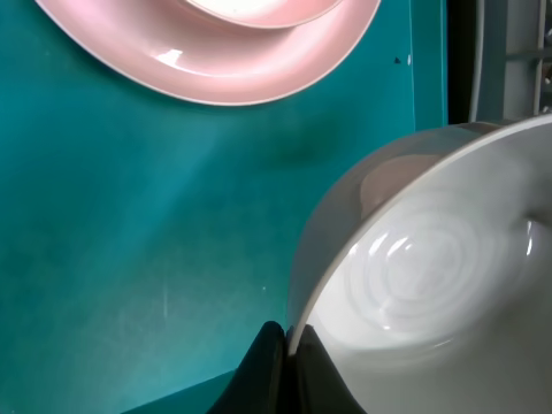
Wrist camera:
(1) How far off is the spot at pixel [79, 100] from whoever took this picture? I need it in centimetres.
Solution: 17.7 cm.
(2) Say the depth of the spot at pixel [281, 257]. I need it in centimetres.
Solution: 23.3 cm.
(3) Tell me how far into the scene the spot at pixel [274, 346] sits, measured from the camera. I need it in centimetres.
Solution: 7.7 cm.
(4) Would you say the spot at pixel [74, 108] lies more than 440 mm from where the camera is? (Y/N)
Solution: N.
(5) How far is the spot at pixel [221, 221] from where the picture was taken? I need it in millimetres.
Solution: 214 mm.
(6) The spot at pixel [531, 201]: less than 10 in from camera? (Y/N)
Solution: Y.
